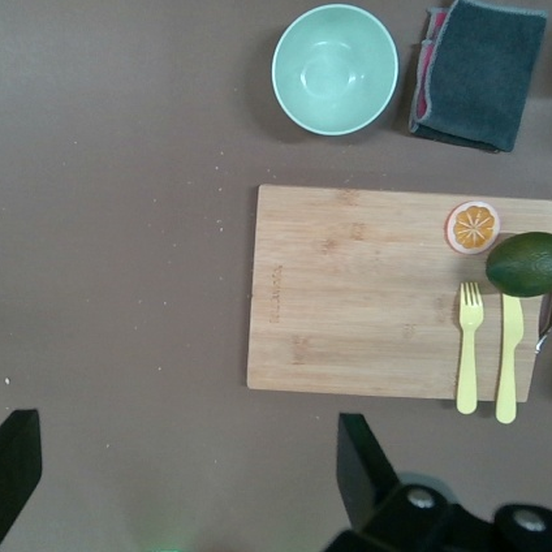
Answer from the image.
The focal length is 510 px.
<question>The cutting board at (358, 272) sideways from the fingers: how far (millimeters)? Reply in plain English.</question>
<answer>160 mm to the right to line up with the cutting board at (358, 272).</answer>
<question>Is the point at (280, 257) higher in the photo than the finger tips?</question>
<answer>Yes.</answer>
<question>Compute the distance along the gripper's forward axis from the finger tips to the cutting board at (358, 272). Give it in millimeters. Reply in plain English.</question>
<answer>Estimated 391 mm.</answer>
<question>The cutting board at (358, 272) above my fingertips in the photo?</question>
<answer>Yes.</answer>
